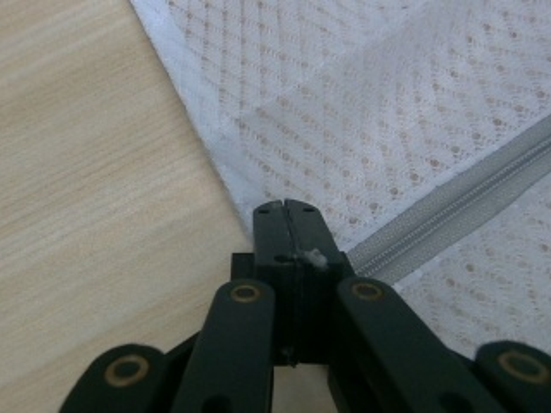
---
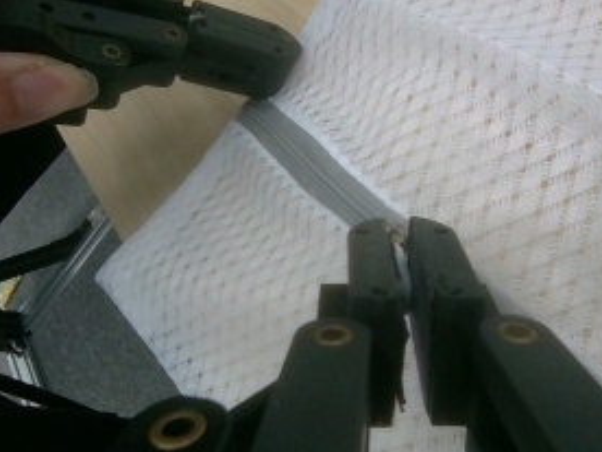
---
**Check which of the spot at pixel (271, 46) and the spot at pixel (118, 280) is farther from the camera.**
the spot at pixel (118, 280)

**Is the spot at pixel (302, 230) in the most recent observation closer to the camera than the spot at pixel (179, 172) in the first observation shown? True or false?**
false

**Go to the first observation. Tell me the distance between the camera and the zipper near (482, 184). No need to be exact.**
approximately 5 inches

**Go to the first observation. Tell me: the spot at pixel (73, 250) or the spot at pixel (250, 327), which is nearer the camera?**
the spot at pixel (250, 327)

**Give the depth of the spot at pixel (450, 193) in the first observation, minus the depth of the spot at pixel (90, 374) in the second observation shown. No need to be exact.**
-42 inches

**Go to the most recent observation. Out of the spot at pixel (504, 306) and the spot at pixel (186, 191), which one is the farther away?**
the spot at pixel (186, 191)

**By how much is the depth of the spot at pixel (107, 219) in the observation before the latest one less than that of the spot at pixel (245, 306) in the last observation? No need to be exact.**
2 inches

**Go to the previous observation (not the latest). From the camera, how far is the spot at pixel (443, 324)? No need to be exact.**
approximately 4 inches

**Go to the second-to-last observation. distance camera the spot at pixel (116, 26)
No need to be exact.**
approximately 5 inches

